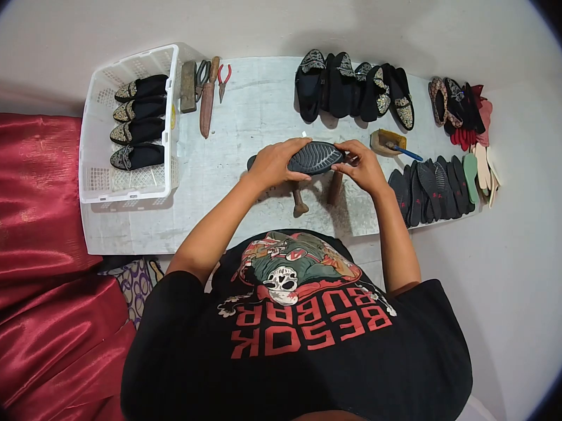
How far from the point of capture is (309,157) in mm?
509

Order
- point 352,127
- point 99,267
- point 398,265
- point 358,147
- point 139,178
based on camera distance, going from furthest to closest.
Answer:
point 99,267, point 352,127, point 139,178, point 358,147, point 398,265

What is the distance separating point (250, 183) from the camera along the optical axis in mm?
463

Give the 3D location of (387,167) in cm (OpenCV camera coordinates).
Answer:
(40.0, -16.2, 73.3)

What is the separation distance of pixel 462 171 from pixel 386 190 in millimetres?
744

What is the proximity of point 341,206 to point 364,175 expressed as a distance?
27.8cm

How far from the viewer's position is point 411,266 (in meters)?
0.386

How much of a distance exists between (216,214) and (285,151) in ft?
0.679

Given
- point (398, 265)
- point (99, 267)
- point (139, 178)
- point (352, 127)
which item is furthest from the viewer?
point (99, 267)

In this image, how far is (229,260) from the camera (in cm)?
52.1

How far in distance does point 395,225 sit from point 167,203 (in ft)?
2.180

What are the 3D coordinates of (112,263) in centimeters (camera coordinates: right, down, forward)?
(-89.6, 28.7, 87.0)

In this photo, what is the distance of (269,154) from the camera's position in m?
0.479

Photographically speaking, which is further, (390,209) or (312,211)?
(312,211)

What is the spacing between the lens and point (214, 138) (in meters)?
0.646

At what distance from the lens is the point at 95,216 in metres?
0.602

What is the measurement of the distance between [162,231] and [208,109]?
0.437 metres

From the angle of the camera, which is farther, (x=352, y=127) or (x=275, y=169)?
(x=352, y=127)

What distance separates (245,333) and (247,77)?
74.3 centimetres

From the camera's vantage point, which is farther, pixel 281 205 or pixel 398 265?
pixel 281 205

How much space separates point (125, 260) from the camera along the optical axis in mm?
984

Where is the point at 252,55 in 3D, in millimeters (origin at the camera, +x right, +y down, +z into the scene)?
(-94, -550, 616)

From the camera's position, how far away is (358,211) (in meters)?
0.733
